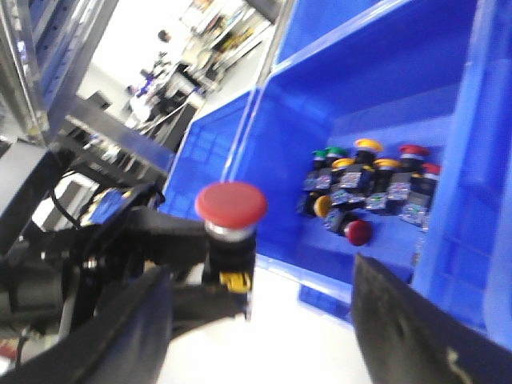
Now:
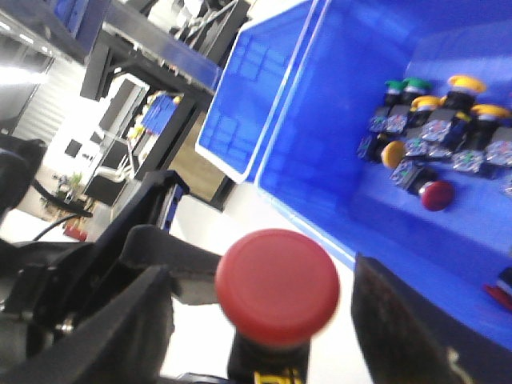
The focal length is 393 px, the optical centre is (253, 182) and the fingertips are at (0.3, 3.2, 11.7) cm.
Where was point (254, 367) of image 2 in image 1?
[218, 268]
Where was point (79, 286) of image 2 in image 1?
[95, 243]
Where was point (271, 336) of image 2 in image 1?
[228, 222]
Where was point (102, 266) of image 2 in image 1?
[108, 235]
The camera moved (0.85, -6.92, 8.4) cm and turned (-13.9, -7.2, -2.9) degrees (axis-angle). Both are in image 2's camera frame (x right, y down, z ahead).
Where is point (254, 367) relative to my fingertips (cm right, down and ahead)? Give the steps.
In image 1: (218, 268)
Lens distortion: small
Without the rotation = (218, 268) rotated by (13.9, 7.2, 2.9) degrees = (266, 171)
Disparity in y = 171 - 367 = -196 px
Pixels from centre = 171 - 182 = -11 px
Depth = (focal length · move down - pixels from centre · move ahead) / disparity = (393 · (-6.92) - (-11) · 8.4) / (-196) = (-2719.56 - (-92.4)) / (-196) = -2627.16 / (-196) = 13.4 cm
Right of the camera = (x - centre x) · depth / focal length = (254 - 253) · 13.4 / 393 = 0.0 cm
Down from the camera = (y - centre y) · depth / focal length = (367 - 182) · 13.4 / 393 = 6.3 cm
Offset = (right, down, depth) - fingertips = (0.0, 6.3, 13.4) - (0.3, 3.2, 11.7) = (-0.3, 3.1, 1.7) cm
Would closing now pinch that exact spot? no
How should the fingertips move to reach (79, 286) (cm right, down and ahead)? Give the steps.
In image 1: (95, 243)
Lens distortion: small
Without the rotation = (95, 243) rotated by (13.9, 7.2, 2.9) degrees = (150, 140)
Disparity in y = 140 - 286 = -146 px
Pixels from centre = 140 - 182 = -42 px
Depth = (focal length · move down - pixels from centre · move ahead) / disparity = (393 · (-6.92) - (-42) · 8.4) / (-146) = (-2719.56 - (-352.8)) / (-146) = -2366.76 / (-146) = 16.2 cm
Right of the camera = (x - centre x) · depth / focal length = (79 - 253) · 16.2 / 393 = -7.2 cm
Down from the camera = (y - centre y) · depth / focal length = (286 - 182) · 16.2 / 393 = 4.3 cm
Offset = (right, down, depth) - fingertips = (-7.2, 4.3, 16.2) - (0.3, 3.2, 11.7) = (-7.5, 1.1, 4.5) cm
Would closing now pinch that exact spot? no
